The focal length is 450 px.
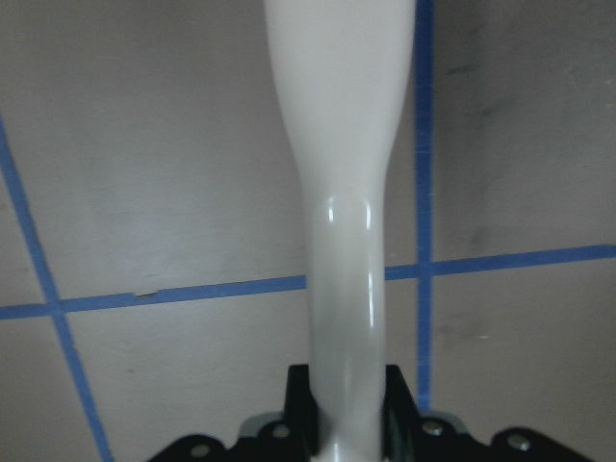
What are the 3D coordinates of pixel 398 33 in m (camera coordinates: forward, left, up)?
(0.116, -0.023, 0.052)

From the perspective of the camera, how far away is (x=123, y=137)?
0.254 metres

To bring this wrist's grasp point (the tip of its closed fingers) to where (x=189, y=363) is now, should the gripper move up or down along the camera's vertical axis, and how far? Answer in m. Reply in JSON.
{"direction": "down", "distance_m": 0.034}

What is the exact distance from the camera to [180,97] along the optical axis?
0.246 m

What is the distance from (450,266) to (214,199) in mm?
155

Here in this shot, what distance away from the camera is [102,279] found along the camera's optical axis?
0.945 feet

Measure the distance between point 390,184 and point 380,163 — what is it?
0.479 feet

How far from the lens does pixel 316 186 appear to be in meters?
0.123

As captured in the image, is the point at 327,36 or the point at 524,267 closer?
the point at 327,36

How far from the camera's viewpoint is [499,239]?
280 mm

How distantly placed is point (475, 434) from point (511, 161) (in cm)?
21.2

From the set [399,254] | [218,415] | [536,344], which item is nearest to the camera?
[399,254]

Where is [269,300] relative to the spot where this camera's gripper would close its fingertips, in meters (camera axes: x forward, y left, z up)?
(0.135, 0.039, 0.013)

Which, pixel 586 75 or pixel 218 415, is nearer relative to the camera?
pixel 586 75

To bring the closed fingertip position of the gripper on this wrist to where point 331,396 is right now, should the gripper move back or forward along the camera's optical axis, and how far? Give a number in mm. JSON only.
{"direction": "back", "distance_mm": 31}

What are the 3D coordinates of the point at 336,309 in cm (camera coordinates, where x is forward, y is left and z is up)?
(12.6, -0.8, -2.2)

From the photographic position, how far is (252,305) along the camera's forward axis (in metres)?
0.296

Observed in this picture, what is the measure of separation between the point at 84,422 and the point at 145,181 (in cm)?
19.9

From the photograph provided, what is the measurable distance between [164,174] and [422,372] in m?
0.221

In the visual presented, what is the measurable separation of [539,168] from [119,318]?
282mm

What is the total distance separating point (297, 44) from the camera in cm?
11.3

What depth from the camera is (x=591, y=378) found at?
322 millimetres

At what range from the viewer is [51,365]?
0.313 meters

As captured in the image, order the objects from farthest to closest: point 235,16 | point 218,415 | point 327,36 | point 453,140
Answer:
point 218,415 → point 453,140 → point 235,16 → point 327,36

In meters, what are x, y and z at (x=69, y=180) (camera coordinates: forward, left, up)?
(0.263, 0.141, 0.031)

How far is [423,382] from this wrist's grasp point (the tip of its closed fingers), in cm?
18.3
